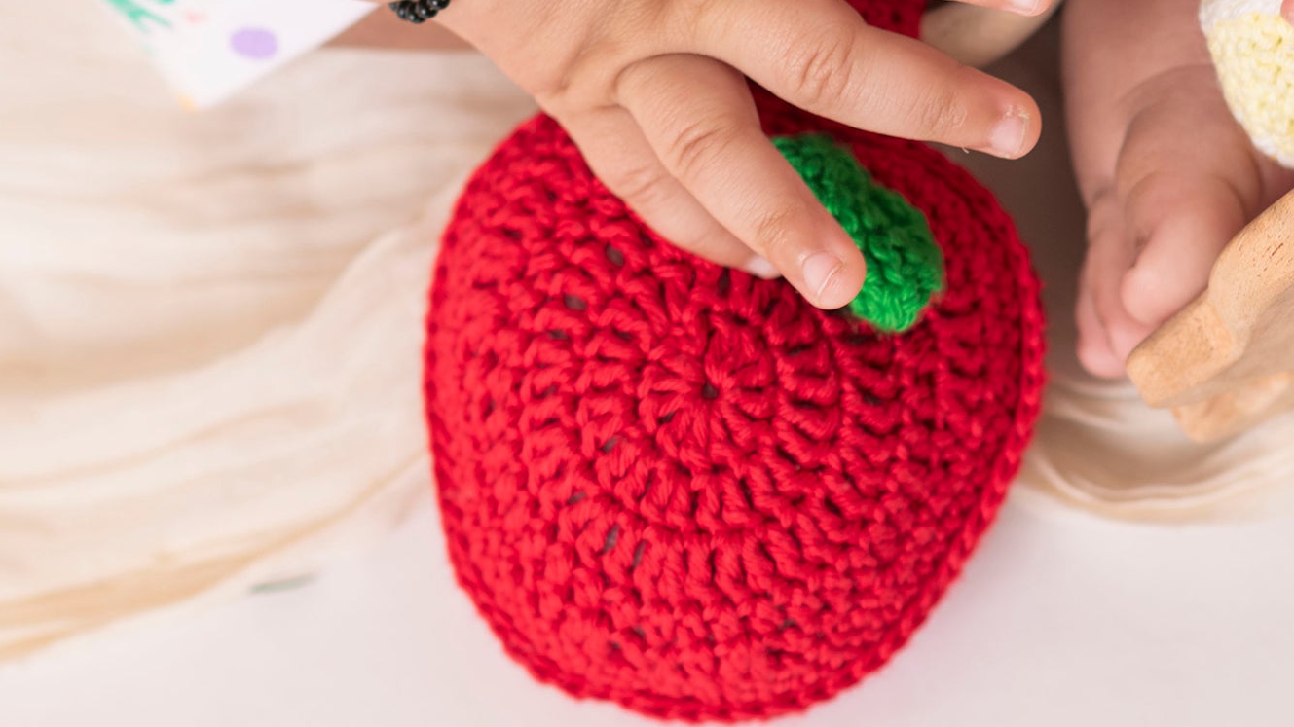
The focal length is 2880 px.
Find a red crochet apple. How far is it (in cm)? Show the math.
Location: (722, 427)
Edges: (445, 515), (1038, 326)
Size in the image = sqrt((1038 - 445)^2 + (515 - 326)^2) = 622 px
Physical size: about 10.2 cm
Distance from the camera = focal length * physical size / size in the image = 2880 * 10.2 / 622 = 47.2 cm
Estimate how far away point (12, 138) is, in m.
0.557
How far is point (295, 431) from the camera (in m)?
0.540
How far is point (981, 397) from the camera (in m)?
0.485
